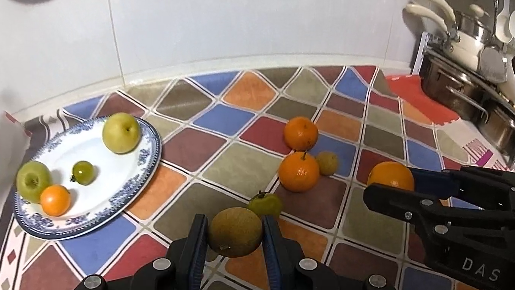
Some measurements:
Prompt: For moving the small green fruit at (265, 204) to the small orange at (301, 135), state the direction in the image: up or down.
Response: up

Prompt: Answer right or left: where is the blue-rimmed plate at (124, 176) relative to the small green fruit at (265, 204) in the photo?
Response: left

Prompt: Horizontally in the photo, is the path from the blue-rimmed plate at (124, 176) to the small orange at (301, 135) to the right or to the left?
Response: right

Prompt: Does the small orange at (301, 135) span more than 7 centimeters in width? Yes or no?
Response: no

